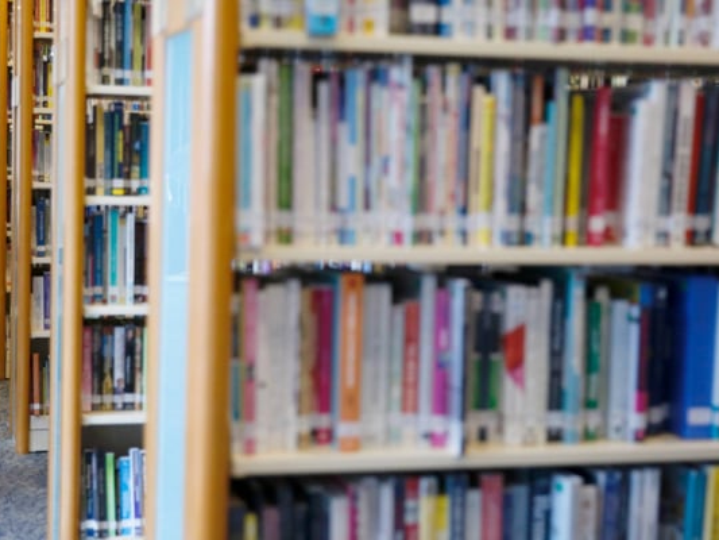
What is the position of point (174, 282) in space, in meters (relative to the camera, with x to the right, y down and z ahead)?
(-0.38, 0.03, 2.32)

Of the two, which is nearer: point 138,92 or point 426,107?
point 426,107

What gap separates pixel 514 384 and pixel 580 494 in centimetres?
27

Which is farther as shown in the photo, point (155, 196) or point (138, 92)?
point (138, 92)

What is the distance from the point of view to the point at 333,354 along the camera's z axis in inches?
82.0

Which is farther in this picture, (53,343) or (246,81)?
(53,343)

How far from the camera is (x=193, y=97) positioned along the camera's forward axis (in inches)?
80.0

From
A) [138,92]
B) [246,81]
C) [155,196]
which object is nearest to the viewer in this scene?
[246,81]

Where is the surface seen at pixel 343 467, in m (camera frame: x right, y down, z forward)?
(-0.03, 0.36, 2.07)

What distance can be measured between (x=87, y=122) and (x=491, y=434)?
207cm

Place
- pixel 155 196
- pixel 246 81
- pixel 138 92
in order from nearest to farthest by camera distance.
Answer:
pixel 246 81 < pixel 155 196 < pixel 138 92

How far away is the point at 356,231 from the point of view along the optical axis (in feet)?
6.78

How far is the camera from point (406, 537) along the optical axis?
85.9 inches

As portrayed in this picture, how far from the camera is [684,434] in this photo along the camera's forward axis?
2281 millimetres

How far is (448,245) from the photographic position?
7.00 feet

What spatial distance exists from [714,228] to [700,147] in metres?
0.16

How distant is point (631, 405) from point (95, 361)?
209 cm

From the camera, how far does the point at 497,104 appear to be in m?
2.11

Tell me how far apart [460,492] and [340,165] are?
0.67 meters

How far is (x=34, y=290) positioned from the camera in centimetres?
526

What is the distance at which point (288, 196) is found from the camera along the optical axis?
6.61ft

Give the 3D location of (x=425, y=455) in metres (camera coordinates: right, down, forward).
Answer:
(0.12, 0.34, 2.11)

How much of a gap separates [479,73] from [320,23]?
1.23ft
